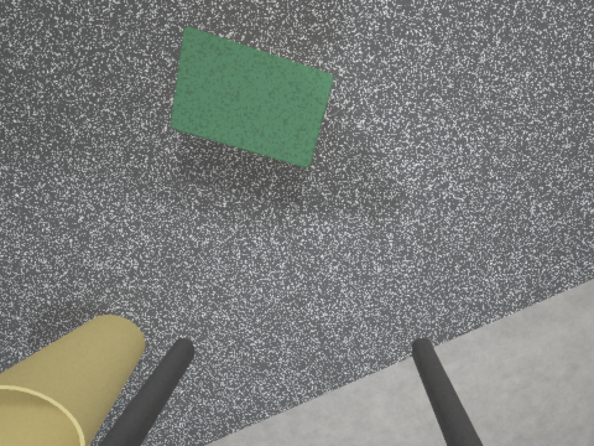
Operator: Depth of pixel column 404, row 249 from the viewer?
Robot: ~26.8 cm
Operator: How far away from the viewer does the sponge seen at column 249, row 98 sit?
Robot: ~20.4 cm
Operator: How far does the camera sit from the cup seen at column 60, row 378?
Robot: ~22.5 cm
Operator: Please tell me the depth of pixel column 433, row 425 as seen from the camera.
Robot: ~123.4 cm
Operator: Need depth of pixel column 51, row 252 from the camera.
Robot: ~29.3 cm
